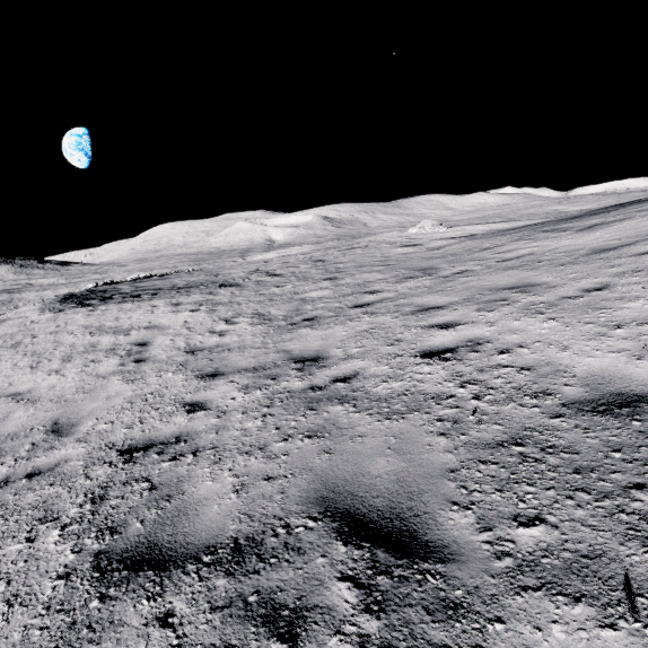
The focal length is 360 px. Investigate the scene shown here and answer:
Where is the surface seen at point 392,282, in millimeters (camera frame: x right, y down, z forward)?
(1959, -1170, 10242)

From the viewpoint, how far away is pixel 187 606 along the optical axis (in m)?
2.19

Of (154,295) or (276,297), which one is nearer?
(276,297)

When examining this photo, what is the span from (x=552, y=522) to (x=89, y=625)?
2855 mm

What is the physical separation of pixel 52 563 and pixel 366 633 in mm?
2630

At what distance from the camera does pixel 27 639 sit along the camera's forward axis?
2.28m

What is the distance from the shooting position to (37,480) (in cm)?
455

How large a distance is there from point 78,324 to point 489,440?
14748mm

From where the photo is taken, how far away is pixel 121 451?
4.76 m

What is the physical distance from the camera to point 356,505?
8.68 feet

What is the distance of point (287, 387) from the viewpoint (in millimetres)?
5414

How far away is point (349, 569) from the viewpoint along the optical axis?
213cm

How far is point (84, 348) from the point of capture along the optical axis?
10532 millimetres

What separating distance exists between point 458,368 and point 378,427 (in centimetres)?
147

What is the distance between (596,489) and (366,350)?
384 centimetres

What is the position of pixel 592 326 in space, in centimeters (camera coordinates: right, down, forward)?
(339, 4, 447)

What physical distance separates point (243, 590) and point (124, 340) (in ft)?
32.3

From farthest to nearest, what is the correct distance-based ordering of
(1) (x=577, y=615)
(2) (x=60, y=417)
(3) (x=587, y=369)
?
1. (2) (x=60, y=417)
2. (3) (x=587, y=369)
3. (1) (x=577, y=615)

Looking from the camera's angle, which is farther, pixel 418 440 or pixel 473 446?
pixel 418 440

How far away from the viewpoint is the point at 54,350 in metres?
10.9

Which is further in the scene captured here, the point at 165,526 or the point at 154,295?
the point at 154,295

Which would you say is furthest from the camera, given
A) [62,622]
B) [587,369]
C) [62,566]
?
[587,369]

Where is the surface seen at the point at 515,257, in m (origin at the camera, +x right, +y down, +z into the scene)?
(5.06, -1.74, 9.37)
